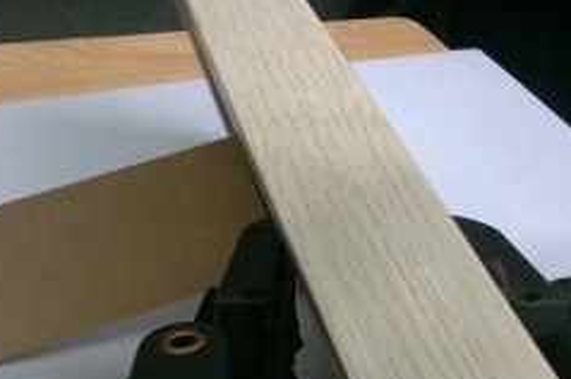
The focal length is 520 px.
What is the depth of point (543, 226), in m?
0.377
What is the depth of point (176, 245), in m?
0.209
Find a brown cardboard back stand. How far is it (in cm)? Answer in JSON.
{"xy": [51, 267], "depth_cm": 20.9}
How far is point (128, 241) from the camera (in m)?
0.208
